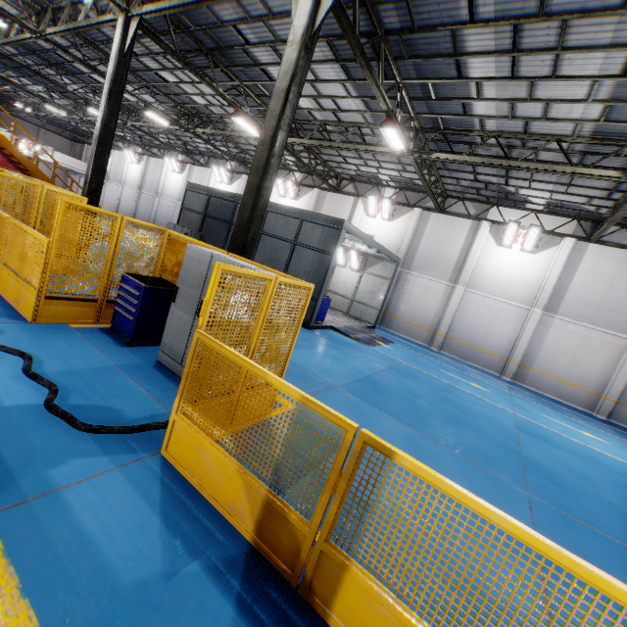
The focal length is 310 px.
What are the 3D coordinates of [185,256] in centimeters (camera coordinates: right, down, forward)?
(-220, -99, 539)

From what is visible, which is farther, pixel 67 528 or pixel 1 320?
pixel 1 320

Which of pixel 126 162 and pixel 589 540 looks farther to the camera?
pixel 126 162

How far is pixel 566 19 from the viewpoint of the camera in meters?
6.62

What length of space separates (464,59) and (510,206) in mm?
11263

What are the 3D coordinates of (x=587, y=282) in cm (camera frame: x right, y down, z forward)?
(1375, -155, 1574)

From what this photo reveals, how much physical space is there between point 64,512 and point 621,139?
1516 centimetres

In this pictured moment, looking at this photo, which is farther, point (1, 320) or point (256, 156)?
point (256, 156)

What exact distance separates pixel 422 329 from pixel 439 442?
14129 mm

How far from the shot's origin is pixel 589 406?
611 inches

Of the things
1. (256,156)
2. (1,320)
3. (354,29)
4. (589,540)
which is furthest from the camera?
(354,29)

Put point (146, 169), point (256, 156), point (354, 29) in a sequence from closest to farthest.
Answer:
point (256, 156), point (354, 29), point (146, 169)

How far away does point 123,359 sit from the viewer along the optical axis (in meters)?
5.35

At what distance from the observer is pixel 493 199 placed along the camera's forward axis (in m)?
17.6

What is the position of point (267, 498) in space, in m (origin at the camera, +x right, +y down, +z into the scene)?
(-0.40, 1.63, 2.76)

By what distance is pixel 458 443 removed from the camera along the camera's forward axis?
21.6ft

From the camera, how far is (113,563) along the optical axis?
232cm

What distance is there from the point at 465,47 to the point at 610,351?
603 inches

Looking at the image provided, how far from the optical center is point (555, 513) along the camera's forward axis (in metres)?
5.13

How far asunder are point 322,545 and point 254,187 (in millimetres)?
6447

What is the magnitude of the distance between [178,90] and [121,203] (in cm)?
2598

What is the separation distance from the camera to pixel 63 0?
40.5 ft

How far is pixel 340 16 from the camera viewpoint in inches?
280
